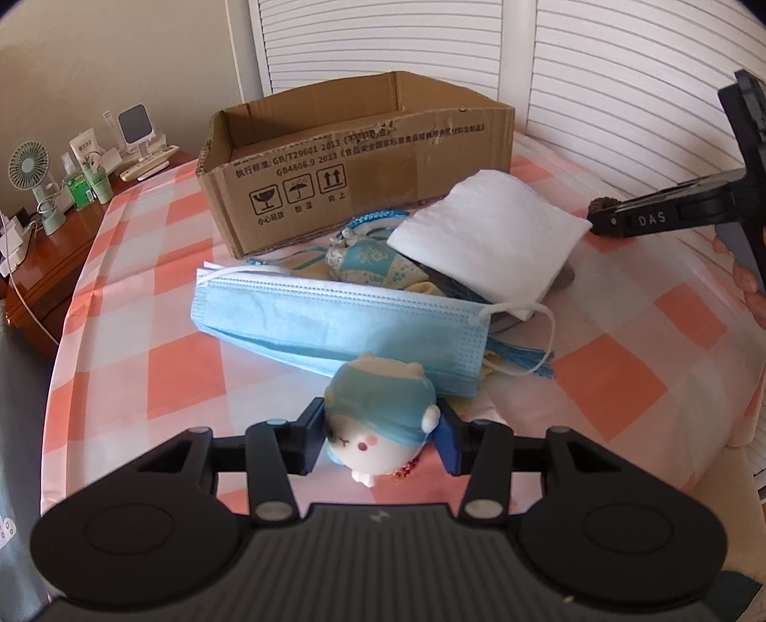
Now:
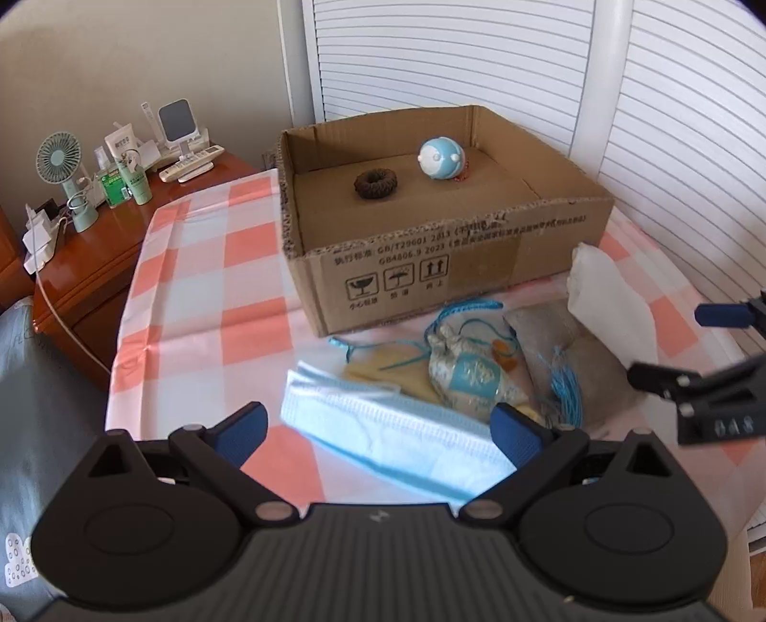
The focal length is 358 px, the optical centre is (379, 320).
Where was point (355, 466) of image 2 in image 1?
[257, 358]
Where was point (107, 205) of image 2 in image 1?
[74, 209]
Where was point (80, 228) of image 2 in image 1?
[49, 231]
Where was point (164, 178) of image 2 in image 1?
[124, 178]
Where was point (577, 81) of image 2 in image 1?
[495, 41]
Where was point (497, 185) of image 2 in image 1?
hidden
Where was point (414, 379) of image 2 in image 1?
[314, 272]
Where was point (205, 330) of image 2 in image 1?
[141, 271]
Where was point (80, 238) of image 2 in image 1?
[49, 240]
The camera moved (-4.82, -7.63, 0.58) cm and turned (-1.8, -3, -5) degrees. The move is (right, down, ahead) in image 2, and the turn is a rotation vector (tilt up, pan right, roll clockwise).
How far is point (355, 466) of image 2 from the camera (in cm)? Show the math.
Same point in image 1: (257, 358)
Lens distortion: too large to triangulate
Depth: about 19.8 cm
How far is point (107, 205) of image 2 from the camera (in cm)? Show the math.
Same point in image 1: (74, 209)
Lens distortion: too large to triangulate
Depth: about 55.8 cm
